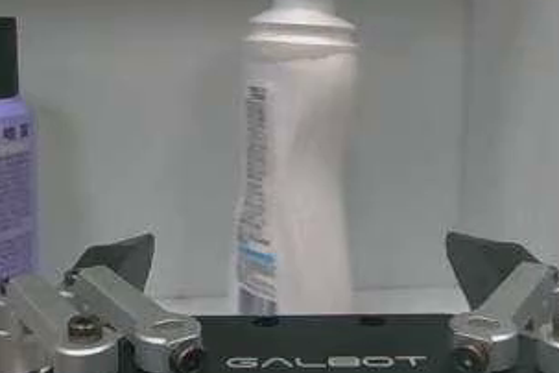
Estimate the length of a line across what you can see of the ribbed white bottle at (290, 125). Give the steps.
Actual size ≈ 3.5 cm
Opposite edges: (243, 124), (348, 127)
Size in pixels = √((348 − 243)² + (127 − 124)²) = 105 px
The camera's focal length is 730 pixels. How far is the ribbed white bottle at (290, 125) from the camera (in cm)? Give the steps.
Distance = focal length × actual size / size in pixels = 730 × 3.5 / 105 = 24.3 cm
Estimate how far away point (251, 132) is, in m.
0.239
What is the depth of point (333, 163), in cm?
23.9
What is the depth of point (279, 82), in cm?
23.3
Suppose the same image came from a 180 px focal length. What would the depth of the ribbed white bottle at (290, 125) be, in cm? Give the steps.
Distance = focal length × actual size / size in pixels = 180 × 3.5 / 105 = 6.0 cm
